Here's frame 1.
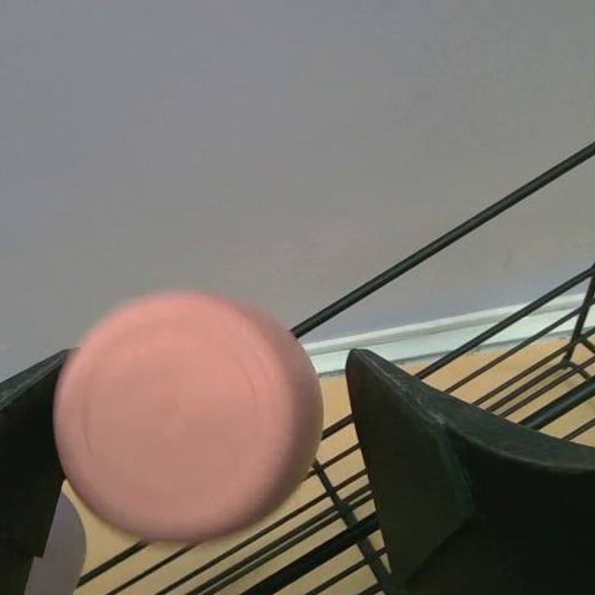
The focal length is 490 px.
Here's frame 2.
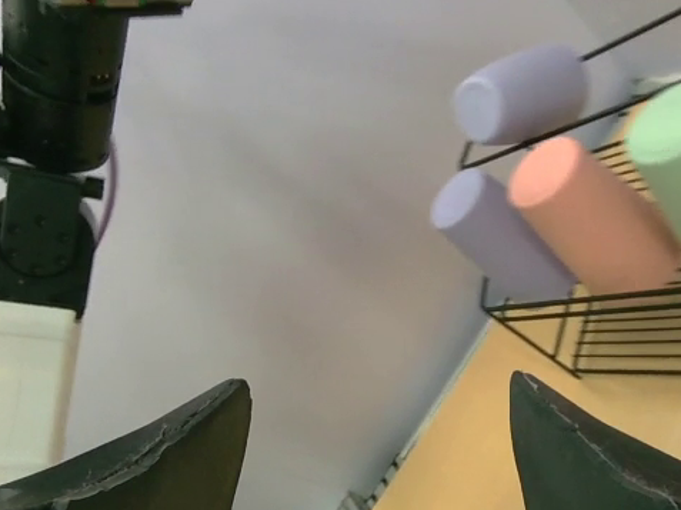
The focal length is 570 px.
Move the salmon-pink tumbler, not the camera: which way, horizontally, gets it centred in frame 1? right
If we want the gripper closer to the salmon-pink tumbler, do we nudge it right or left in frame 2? right
